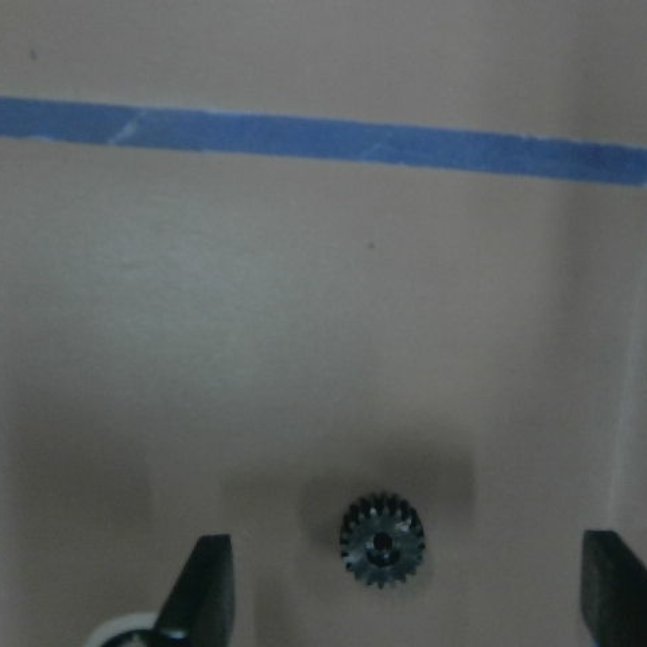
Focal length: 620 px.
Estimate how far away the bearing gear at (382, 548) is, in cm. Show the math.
Actual size ≈ 2.2 cm
Opposite edges: (376, 494), (387, 583)
Size in pixels = √((387 - 376)² + (583 - 494)²) = 90 px
Distance = focal length × actual size / size in pixels = 620 × 2.2 / 90 = 15.2 cm
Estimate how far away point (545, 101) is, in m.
0.157
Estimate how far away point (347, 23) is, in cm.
15.4
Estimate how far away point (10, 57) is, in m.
0.154
